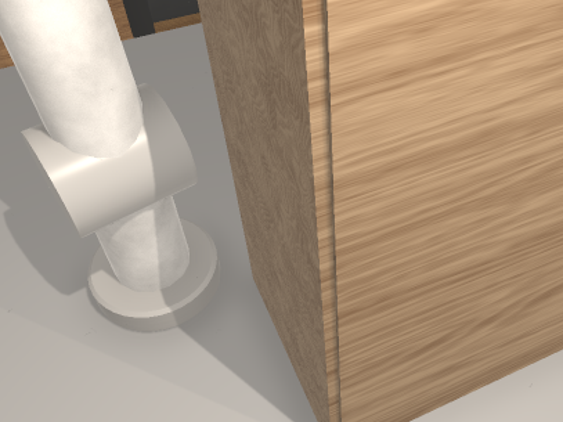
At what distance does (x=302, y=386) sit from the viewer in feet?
2.207

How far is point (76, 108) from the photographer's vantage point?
1.784 feet

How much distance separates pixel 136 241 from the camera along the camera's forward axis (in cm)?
65.9

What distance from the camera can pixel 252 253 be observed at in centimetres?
69.4

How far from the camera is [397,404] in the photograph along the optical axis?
597mm

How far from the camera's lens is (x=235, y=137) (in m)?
0.543

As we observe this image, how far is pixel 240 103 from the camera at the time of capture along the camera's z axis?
0.475 metres

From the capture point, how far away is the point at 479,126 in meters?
0.357
